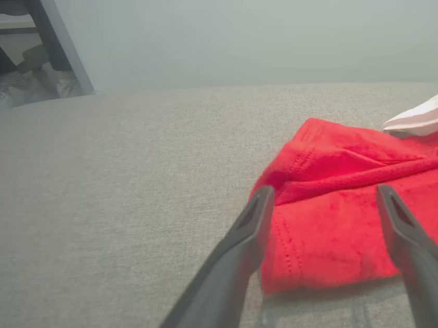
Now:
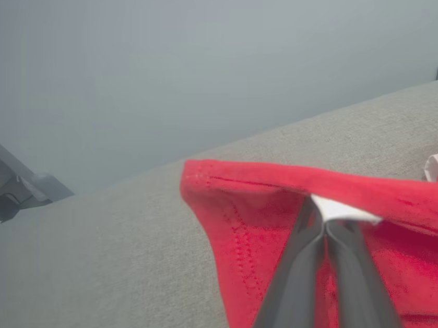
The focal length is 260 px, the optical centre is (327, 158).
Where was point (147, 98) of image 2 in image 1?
[205, 49]
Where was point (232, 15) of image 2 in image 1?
[286, 5]
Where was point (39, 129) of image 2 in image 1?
[117, 50]
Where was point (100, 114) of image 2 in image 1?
[166, 52]
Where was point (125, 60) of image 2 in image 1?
[199, 16]
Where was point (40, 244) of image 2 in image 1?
[133, 95]
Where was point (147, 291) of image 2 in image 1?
[211, 118]
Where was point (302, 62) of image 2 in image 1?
[327, 54]
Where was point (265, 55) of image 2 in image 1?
[302, 41]
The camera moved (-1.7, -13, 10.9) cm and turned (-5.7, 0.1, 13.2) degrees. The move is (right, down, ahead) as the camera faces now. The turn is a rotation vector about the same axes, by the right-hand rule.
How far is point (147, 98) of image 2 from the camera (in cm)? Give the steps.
Match in image 1: (205, 49)
Lens distortion: small
Corrected for the turn = (205, 49) rotated by (5.7, -0.1, -13.2) degrees = (174, 50)
Shift in y = 50 - 98 = -48 px
Pixels from centre = 50 - 158 = -108 px
Depth = (focal length * move down - pixels from centre * move ahead) / shift = (260 * (-13) - (-108) * 10.9) / (-48) = (-3380 - (-1177.2)) / (-48) = -2202.8 / (-48) = 45.9 cm
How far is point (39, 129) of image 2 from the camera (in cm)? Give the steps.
Match in image 1: (117, 50)
Lens distortion: too large to triangulate
Estimated depth: about 42.0 cm
